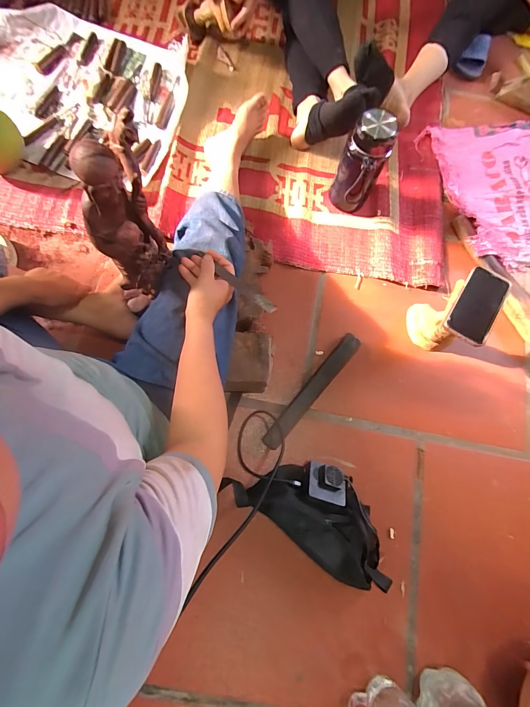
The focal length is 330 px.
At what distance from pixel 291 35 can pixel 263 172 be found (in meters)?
0.416

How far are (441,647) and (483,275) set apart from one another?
0.696m

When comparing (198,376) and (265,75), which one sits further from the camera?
(265,75)

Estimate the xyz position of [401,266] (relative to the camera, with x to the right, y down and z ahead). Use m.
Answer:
(0.337, -0.216, 0.807)

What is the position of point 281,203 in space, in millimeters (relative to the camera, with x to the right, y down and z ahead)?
(42, -386, 843)

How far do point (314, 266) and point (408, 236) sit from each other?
26.3cm

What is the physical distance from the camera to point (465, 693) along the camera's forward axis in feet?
1.757

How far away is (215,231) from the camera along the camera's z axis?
57.8 cm

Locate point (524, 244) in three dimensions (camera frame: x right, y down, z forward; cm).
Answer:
(66.8, -28.1, 84.1)

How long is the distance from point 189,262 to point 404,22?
1135mm

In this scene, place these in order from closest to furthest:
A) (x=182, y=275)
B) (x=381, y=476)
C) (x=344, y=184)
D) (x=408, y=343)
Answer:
1. (x=182, y=275)
2. (x=381, y=476)
3. (x=408, y=343)
4. (x=344, y=184)

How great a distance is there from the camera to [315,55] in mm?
875

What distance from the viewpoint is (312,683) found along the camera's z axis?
0.572 meters

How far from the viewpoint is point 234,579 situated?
614mm

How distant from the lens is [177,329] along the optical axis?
530 mm

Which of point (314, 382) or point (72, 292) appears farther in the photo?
point (314, 382)

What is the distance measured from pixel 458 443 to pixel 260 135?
91.4 centimetres

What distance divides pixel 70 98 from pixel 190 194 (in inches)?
16.45

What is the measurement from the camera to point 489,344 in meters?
0.769

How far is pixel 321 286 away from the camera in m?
0.788

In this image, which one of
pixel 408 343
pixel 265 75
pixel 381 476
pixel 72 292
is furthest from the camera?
pixel 265 75

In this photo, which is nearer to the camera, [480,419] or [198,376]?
[198,376]

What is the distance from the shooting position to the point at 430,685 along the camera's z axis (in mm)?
564
